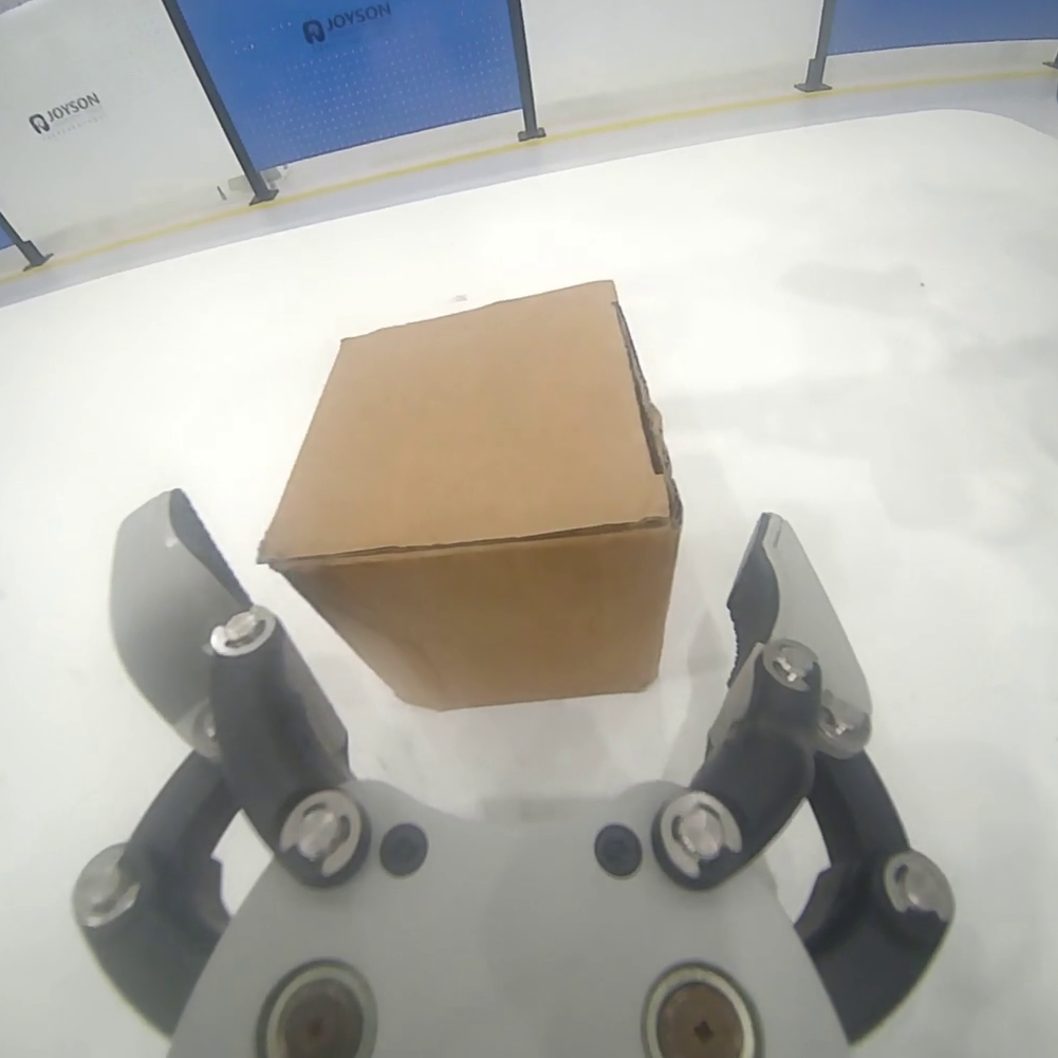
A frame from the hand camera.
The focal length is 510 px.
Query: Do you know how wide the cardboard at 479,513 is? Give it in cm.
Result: Best guess: 8.4 centimeters.
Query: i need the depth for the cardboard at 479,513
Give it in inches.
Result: Around 3.9 inches.
